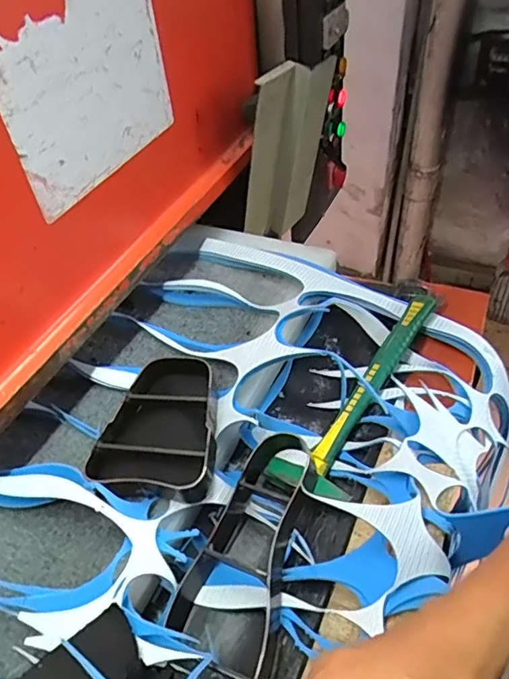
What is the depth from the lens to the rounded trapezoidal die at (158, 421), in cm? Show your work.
Opposite edges: (186, 357), (186, 501)
Actual span across the line of sight ≈ 14.7 cm
Span in pixels = 501 − 357 = 144 px
Focal length ≈ 520 px
Distance from the camera = focal length × actual span ÷ span in pixels = 520 × 14.7 ÷ 144 = 53.1 cm
